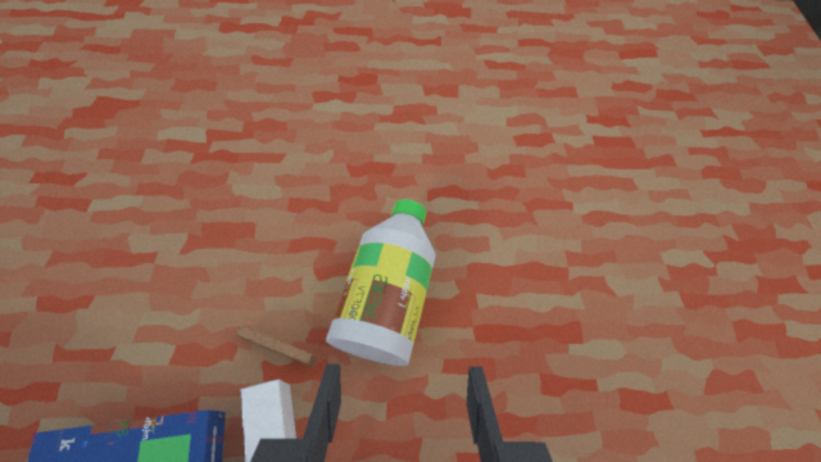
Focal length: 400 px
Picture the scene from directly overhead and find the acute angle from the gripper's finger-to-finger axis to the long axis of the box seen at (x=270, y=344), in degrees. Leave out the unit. 20
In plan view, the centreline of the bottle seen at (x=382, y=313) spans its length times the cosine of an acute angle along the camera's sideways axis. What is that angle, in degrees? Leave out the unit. 75
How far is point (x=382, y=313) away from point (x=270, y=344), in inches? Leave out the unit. 4
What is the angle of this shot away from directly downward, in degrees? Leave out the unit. 27
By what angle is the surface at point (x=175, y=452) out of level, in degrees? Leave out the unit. 0
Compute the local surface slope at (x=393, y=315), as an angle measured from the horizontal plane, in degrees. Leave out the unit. 24
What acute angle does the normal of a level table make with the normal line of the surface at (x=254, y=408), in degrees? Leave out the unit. 0
